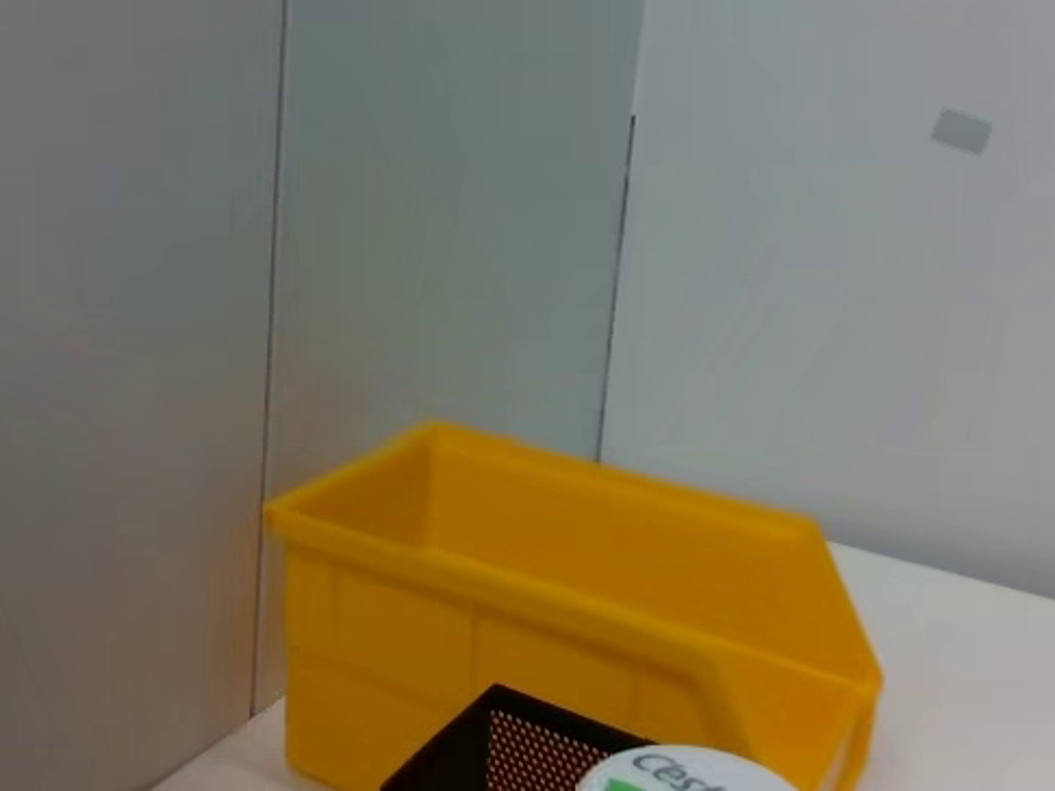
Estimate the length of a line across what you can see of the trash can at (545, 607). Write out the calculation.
Physical size ~ 23.0 cm
Endpoints: (283, 607), (852, 607)
Size in the image = 852 - 283 = 569 px
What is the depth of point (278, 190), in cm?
55.1
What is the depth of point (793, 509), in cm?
87.2
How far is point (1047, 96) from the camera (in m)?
0.764
